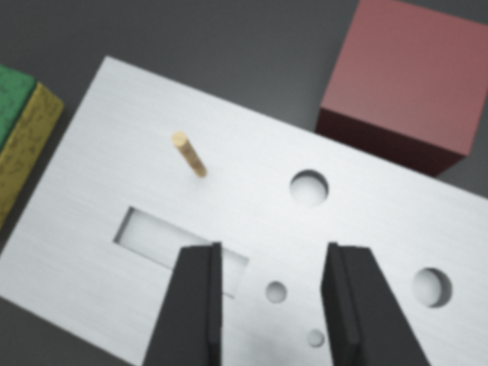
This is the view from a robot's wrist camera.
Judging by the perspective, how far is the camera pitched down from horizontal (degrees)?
78°

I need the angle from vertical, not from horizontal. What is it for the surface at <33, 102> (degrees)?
1°

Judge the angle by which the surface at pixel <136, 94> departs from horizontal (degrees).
0°

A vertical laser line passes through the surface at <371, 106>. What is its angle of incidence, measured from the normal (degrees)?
0°

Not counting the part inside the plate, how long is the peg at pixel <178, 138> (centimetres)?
5 cm

